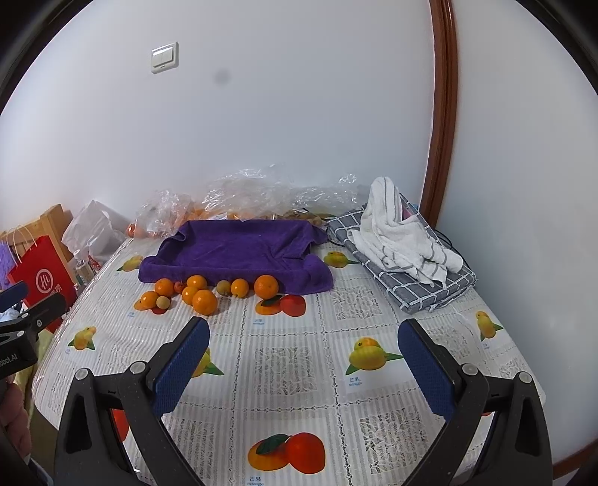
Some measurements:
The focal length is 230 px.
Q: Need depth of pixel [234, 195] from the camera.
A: 60.2cm
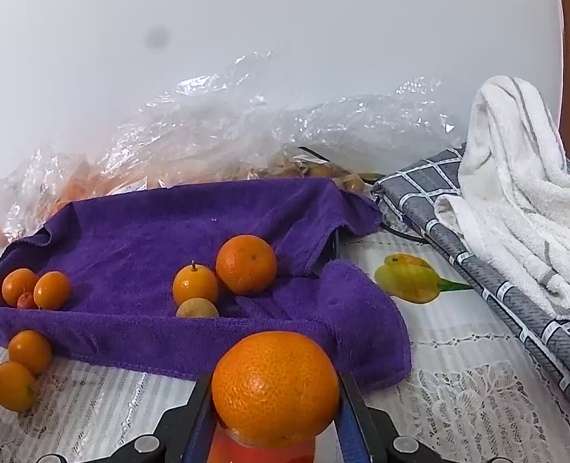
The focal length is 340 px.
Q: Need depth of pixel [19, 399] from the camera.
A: 13.9cm
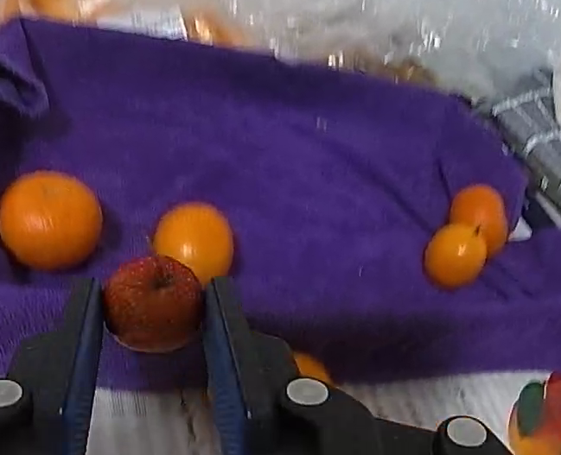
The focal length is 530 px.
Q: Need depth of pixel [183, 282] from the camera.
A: 11.7cm
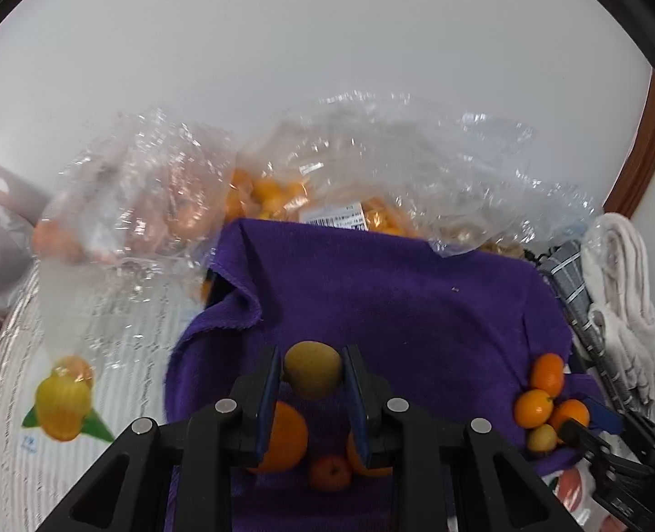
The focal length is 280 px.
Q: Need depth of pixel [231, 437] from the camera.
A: 6.3cm
